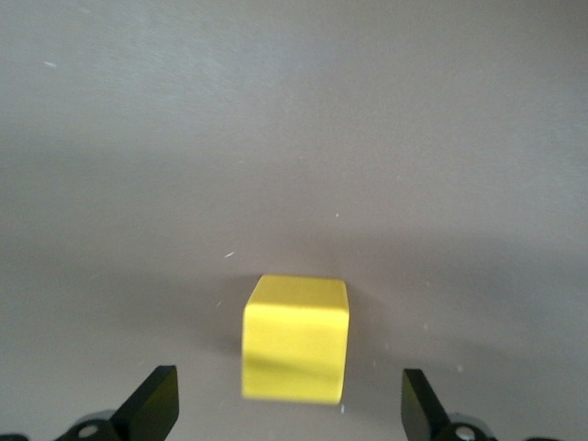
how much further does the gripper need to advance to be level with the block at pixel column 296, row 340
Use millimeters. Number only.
17
